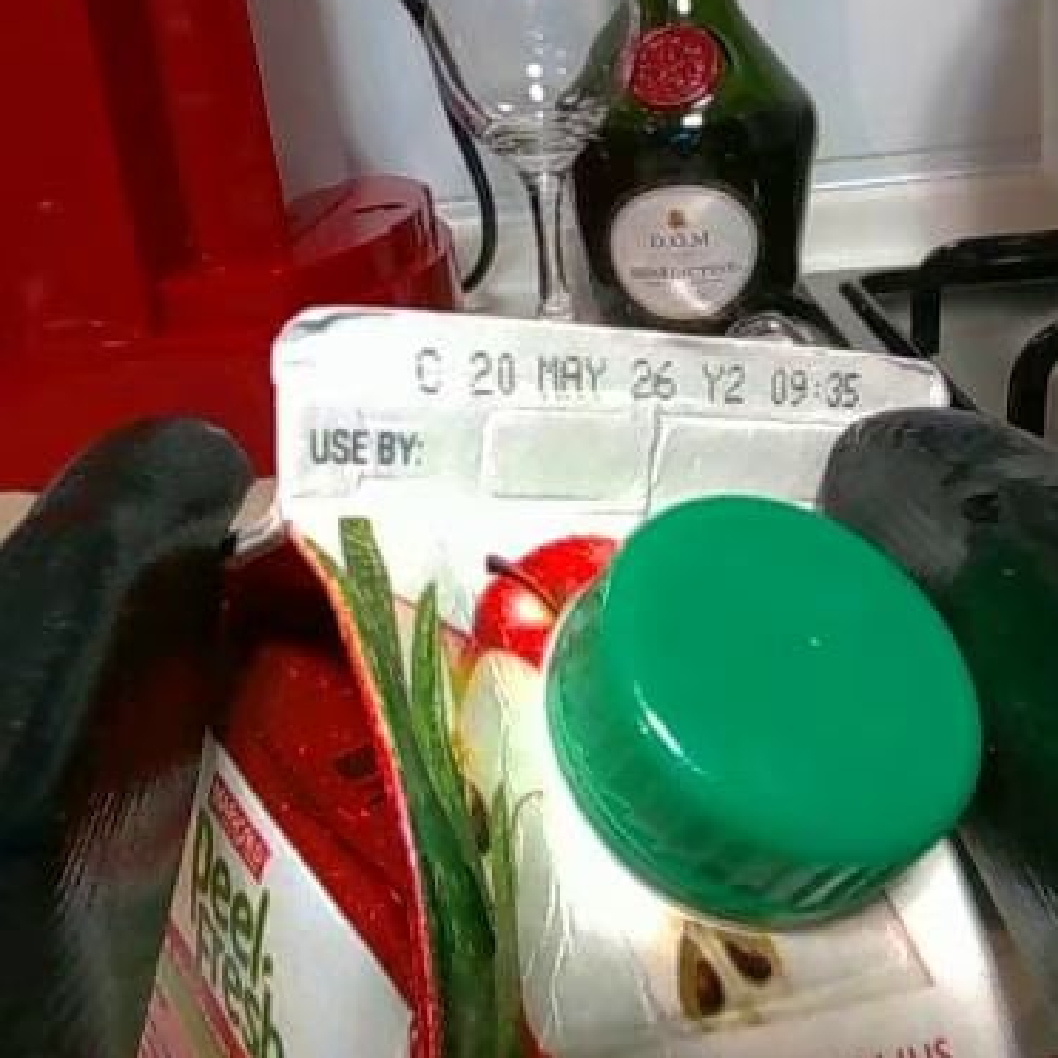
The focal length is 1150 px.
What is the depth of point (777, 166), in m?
0.42
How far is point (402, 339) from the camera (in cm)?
9.7
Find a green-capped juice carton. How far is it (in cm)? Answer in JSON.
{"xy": [638, 686], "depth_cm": 6.9}
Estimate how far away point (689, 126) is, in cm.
41.2
